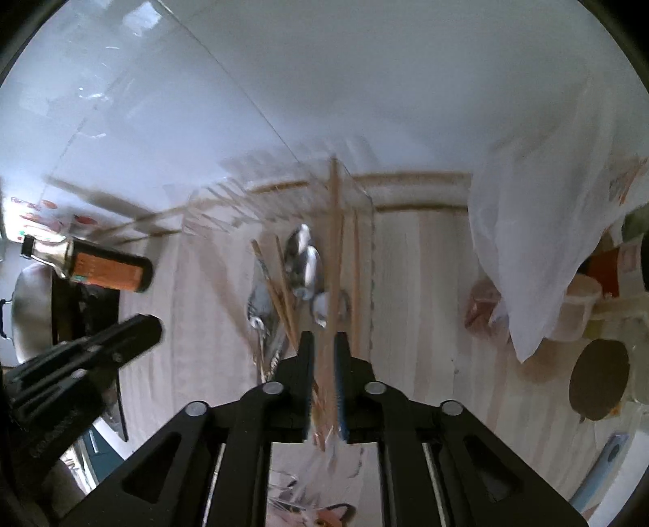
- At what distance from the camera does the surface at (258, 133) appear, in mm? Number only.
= 141
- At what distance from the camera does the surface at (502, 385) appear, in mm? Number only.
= 181
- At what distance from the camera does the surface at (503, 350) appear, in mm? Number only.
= 186
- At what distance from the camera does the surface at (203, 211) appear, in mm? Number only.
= 260
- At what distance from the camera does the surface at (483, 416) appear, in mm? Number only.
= 182
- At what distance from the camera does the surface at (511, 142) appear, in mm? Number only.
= 111
